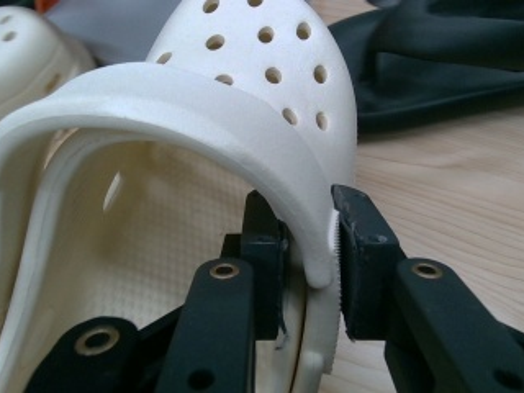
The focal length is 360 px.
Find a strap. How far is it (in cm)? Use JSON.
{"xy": [501, 45], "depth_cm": 20.2}
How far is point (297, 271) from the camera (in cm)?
8.8
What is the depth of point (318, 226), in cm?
8.2
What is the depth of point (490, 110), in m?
0.24
